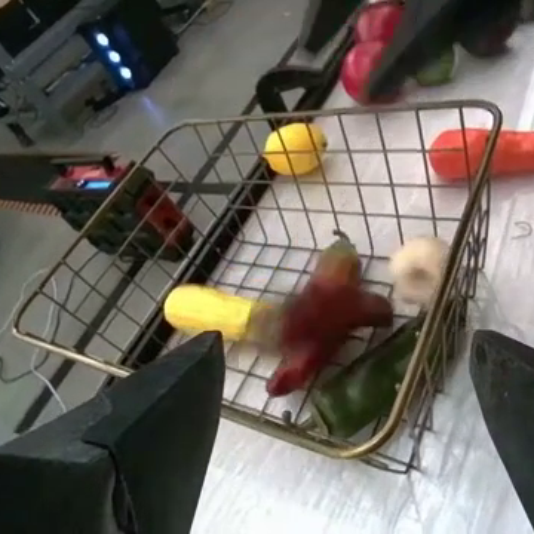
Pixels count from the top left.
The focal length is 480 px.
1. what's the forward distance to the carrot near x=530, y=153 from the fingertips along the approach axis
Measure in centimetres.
Around 29.0 centimetres.
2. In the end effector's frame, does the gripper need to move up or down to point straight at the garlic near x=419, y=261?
Down.
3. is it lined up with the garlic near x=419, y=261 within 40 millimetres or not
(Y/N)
N.
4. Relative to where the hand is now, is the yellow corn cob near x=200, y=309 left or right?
Left.
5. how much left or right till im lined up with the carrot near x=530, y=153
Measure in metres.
0.168 metres to the right.
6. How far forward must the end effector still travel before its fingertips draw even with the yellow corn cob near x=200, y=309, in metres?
Around 0.255 metres.
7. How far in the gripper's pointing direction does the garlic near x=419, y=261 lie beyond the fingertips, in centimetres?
Around 22.0 centimetres.
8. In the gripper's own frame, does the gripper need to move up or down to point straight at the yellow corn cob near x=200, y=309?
Down.
